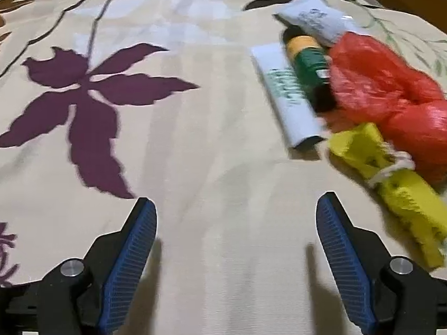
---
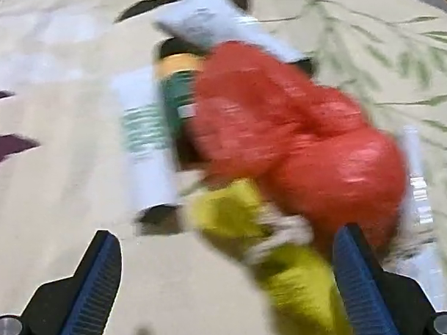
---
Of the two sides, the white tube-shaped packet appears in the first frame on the right.
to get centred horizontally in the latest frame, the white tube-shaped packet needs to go right.
